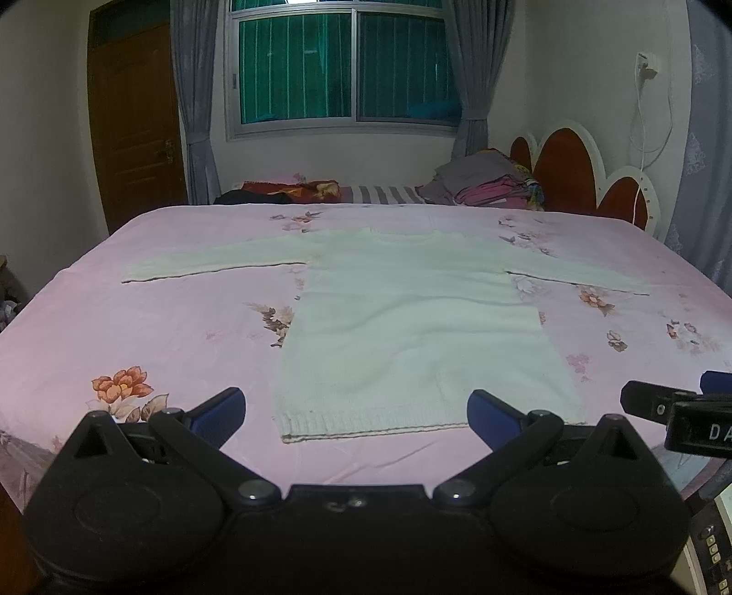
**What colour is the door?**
Brown

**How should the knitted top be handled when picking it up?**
Grip gently, without pulling the knit

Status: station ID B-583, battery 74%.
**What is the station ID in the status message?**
B-583

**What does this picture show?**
A gripper is in front of a bed with a pale long-sleeved top laid flat on it, in a room with a window and a door.

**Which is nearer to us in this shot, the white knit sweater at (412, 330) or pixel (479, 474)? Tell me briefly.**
pixel (479, 474)

